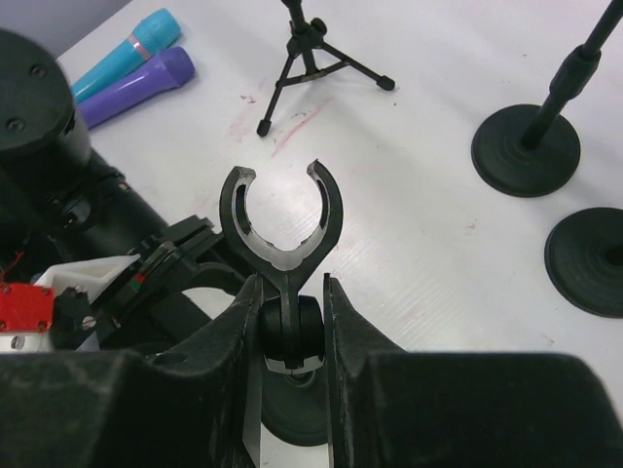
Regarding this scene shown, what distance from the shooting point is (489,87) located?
0.460 metres

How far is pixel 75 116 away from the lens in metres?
0.176

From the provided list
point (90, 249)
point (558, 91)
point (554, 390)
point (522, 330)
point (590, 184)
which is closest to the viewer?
point (554, 390)

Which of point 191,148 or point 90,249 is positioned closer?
point 90,249

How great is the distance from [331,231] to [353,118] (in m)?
0.375

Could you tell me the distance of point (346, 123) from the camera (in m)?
0.479

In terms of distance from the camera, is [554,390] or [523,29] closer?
[554,390]

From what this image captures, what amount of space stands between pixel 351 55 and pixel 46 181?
428 mm

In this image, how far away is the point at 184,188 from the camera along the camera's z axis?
49.3cm

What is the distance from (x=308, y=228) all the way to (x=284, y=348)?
33.4 centimetres

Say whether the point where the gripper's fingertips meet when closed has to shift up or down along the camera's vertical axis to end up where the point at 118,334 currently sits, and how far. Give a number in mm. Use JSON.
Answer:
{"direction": "down", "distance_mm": 39}

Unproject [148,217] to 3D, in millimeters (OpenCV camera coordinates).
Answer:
(-103, -11, 237)

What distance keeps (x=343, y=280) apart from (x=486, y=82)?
0.298 m

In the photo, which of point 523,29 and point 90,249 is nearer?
point 90,249

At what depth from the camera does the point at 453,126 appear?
0.453 metres

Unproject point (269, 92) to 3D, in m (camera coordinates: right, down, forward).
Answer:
(-0.061, -0.194, 0.515)

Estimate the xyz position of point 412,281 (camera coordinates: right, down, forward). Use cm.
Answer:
(10.5, 4.8, 40.7)

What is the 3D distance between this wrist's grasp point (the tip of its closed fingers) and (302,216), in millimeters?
306

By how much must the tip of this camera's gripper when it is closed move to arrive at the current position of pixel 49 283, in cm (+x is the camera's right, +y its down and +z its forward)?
(-11.2, 0.1, 2.0)

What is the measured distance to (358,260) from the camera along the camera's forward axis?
1.392ft

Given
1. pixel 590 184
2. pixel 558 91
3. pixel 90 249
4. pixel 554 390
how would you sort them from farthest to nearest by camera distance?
pixel 590 184
pixel 558 91
pixel 90 249
pixel 554 390

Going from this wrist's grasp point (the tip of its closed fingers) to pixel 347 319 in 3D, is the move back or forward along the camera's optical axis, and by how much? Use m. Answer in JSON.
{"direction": "back", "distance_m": 0.049}

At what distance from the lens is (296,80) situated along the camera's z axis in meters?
0.479

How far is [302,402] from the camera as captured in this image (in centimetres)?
37.5

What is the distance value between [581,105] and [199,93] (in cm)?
48.3

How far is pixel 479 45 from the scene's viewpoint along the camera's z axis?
1.573 ft

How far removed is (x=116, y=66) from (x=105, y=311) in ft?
1.534
